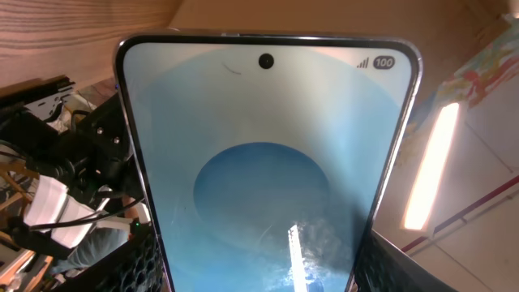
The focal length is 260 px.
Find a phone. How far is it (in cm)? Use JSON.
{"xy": [268, 114], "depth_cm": 6.6}
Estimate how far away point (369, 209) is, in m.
0.080
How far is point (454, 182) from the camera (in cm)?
243.5
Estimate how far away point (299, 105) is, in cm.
6.5
